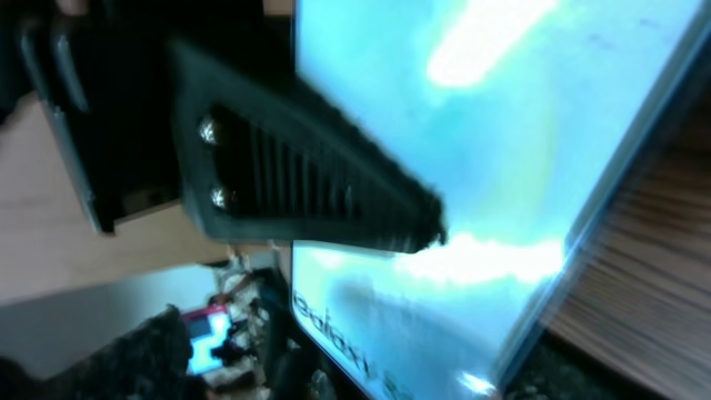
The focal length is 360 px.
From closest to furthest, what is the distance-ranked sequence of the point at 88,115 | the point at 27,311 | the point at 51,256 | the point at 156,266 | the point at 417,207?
1. the point at 417,207
2. the point at 88,115
3. the point at 51,256
4. the point at 156,266
5. the point at 27,311

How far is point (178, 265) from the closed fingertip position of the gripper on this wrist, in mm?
840

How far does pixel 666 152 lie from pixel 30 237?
89.4cm

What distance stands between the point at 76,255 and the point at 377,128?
0.848 meters

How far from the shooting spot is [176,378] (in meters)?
0.086

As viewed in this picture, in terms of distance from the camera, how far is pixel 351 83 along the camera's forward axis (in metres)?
0.085

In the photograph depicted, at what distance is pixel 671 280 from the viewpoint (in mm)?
114

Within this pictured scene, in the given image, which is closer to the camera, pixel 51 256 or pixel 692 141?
pixel 692 141

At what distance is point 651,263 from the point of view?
0.118 m

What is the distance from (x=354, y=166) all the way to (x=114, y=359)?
0.193 feet

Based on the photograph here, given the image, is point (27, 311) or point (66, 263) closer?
point (66, 263)

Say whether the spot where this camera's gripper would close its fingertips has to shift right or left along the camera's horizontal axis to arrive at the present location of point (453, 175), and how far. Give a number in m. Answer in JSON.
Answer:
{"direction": "right", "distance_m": 0.021}

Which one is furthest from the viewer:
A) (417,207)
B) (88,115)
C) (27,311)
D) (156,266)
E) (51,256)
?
(27,311)

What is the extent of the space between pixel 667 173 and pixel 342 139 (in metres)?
0.104

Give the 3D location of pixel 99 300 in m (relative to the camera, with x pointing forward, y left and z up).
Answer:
(3.064, 2.171, -0.878)

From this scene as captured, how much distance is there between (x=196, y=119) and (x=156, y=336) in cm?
5.3

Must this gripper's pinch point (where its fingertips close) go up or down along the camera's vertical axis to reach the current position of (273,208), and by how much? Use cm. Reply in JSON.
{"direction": "up", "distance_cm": 3.2}

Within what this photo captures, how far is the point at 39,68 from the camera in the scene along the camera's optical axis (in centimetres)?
9.0

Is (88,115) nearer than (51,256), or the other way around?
(88,115)

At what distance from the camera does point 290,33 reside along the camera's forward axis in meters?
0.109

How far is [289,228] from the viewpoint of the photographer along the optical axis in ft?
0.310

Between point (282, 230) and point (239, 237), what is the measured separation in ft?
0.067

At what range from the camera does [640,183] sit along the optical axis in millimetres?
117

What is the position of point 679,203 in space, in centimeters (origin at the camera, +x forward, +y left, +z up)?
(10.8, -9.9, -0.2)

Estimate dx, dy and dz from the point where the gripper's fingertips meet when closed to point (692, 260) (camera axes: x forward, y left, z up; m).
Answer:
(0.013, -0.103, 0.016)

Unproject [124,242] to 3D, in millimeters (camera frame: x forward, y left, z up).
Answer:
(751, 477, -93)

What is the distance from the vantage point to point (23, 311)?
112.68 inches
